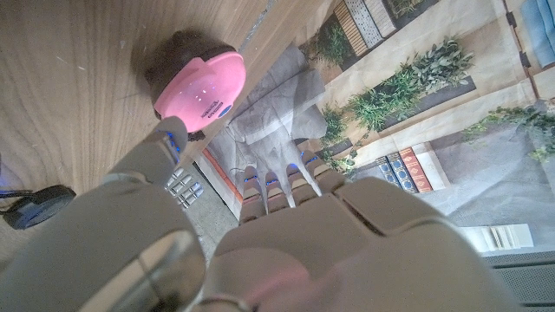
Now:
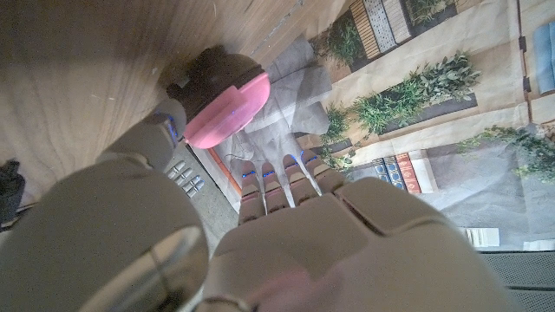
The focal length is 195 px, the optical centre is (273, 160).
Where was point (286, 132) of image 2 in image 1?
[287, 139]
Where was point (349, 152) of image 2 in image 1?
[351, 152]
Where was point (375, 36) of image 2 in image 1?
[361, 34]
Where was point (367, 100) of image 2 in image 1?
[361, 96]
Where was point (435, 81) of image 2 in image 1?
[428, 69]
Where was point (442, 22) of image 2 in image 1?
[425, 10]
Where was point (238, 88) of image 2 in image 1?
[204, 60]
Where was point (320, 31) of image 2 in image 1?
[309, 37]
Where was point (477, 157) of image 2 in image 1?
[486, 143]
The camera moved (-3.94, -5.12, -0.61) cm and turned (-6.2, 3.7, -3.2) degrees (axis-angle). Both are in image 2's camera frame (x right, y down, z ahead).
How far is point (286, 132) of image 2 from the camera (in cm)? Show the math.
In image 1: (287, 139)
Lens distortion: small
Corrected for the turn = (287, 139) rotated by (6.2, -3.7, 3.2) degrees = (276, 118)
Disparity in y = 118 - 132 = -14 px
Pixels from centre = 118 - 160 = -42 px
Depth = (focal length * move down - pixels from centre * move ahead) / disparity = (195 * (-5.12) - (-42) * (-0.61)) / (-14) = (-998.4 - 25.62) / (-14) = -1024.02 / (-14) = 73.1 cm
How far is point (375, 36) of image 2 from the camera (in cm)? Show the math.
In image 1: (361, 34)
Lens distortion: small, but non-square pixels can throw off triangulation
Estimated depth ~ 45.2 cm
